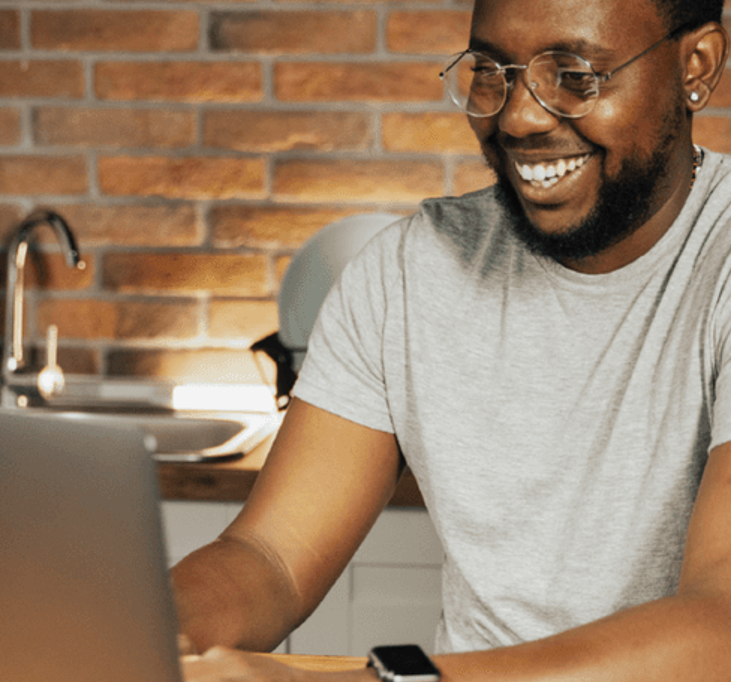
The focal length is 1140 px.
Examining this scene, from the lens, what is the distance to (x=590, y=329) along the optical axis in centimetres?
120

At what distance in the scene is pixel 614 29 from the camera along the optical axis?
112cm

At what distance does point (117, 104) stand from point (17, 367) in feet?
1.78

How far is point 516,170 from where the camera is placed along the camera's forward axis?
48.2 inches

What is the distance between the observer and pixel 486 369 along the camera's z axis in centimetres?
123

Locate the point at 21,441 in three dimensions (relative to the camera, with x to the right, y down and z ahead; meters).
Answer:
(-0.18, 0.05, 0.58)

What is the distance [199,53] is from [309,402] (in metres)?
1.16

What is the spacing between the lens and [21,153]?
2228mm

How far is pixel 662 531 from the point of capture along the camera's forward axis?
3.71ft

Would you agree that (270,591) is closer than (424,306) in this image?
Yes

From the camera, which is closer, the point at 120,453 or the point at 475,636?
the point at 120,453

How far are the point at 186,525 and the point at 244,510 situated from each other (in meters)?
0.59

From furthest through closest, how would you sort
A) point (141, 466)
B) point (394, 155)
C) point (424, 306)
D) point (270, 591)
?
point (394, 155)
point (424, 306)
point (270, 591)
point (141, 466)

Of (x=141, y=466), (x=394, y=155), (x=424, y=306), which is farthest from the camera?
(x=394, y=155)

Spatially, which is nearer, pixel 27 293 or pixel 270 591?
pixel 270 591

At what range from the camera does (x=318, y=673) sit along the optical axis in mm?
771

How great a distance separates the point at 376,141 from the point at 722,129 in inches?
25.7

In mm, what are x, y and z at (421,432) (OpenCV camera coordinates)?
(61, 99, 1230)

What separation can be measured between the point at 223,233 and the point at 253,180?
12 centimetres

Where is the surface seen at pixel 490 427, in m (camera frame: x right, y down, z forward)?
(0.13, 0.09, 1.21)

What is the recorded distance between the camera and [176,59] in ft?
7.19

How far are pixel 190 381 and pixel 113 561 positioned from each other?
1.68 meters

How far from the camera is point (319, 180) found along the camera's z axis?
7.21 ft
